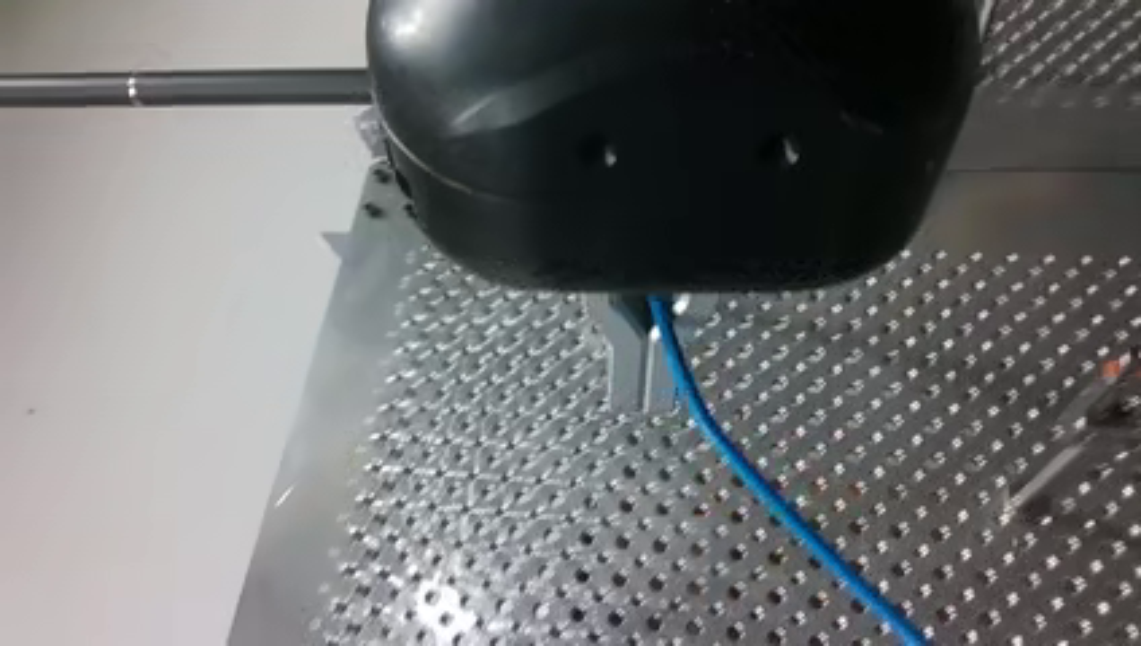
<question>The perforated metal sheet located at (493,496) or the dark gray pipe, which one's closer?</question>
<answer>The perforated metal sheet</answer>
